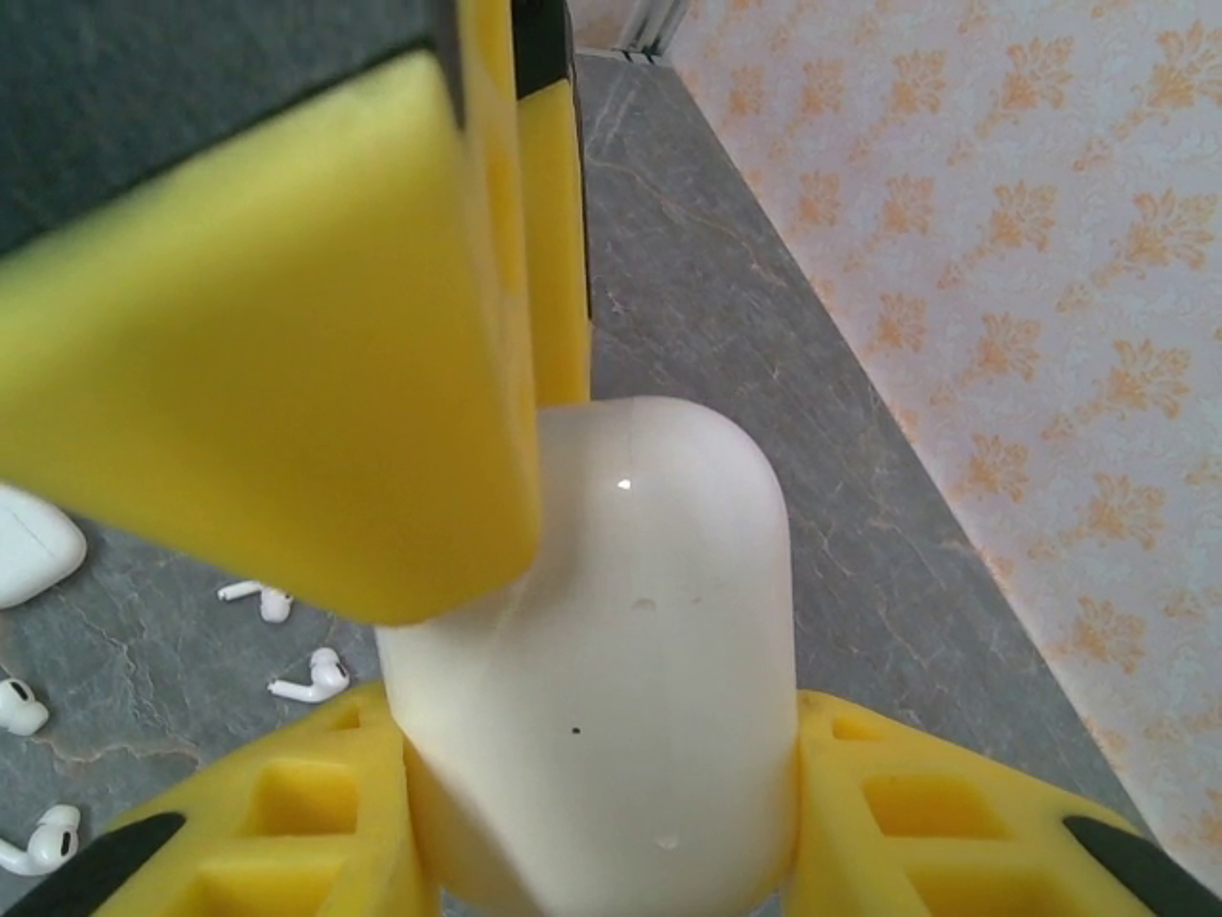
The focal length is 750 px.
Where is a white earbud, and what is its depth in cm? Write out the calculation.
Position in the image: (329, 677)
Edges: (290, 699), (339, 663)
Apparent size = √((339 - 290)² + (699 - 663)²) = 61 px
Real size ≈ 2.5 cm
Distance = focal length · real size / apparent size = 750 · 2.5 / 61 = 30.7 cm
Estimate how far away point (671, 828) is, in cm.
7.0
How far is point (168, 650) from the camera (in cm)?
32.1
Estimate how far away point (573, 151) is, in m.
0.10
